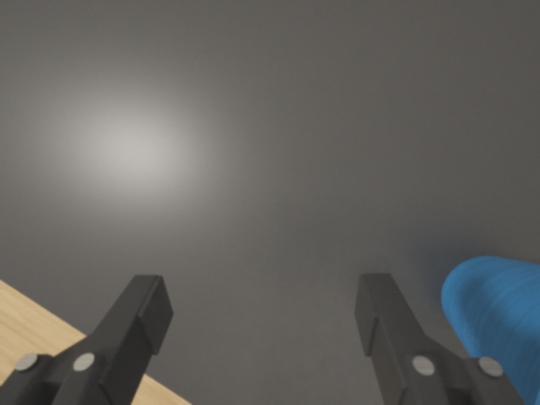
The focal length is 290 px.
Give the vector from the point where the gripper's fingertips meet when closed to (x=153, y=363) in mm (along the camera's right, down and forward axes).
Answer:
(-90, 95, 128)

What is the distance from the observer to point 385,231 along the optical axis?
0.651ft

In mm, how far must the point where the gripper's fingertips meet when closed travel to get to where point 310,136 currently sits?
130

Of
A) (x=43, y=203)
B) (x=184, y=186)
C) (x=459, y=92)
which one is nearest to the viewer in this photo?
(x=459, y=92)

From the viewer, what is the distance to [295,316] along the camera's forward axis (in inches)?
8.35

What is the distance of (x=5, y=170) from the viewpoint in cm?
25.5

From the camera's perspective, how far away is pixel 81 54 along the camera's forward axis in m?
0.236

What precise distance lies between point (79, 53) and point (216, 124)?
131 mm

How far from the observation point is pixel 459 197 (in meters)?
0.189

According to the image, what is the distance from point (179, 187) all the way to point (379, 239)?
15.0cm

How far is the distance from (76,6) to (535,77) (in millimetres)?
331

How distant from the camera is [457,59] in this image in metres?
0.186

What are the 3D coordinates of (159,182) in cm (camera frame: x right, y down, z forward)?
(-8.5, -1.5, 22.8)

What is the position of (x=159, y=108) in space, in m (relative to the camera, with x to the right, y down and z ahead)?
(-0.084, -0.072, 0.226)

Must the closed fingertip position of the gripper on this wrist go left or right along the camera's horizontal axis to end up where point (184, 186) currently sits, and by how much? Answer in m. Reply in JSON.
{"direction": "left", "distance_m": 0.062}

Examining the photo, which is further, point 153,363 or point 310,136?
point 153,363

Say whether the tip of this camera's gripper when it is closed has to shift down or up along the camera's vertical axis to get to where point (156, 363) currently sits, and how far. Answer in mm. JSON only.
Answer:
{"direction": "down", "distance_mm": 94}

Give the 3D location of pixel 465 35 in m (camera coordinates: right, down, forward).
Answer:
(0.123, -0.105, 0.185)

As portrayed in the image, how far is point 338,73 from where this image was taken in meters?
0.200

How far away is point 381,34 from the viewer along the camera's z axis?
7.65 inches

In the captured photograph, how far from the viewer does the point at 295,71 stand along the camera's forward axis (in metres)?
0.205

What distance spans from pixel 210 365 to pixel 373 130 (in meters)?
0.210

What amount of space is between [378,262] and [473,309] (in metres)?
0.063

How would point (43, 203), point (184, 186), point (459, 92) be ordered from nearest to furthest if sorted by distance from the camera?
1. point (459, 92)
2. point (184, 186)
3. point (43, 203)

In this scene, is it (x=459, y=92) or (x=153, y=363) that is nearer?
(x=459, y=92)

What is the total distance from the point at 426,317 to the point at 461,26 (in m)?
0.188

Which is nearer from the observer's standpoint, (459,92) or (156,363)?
(459,92)
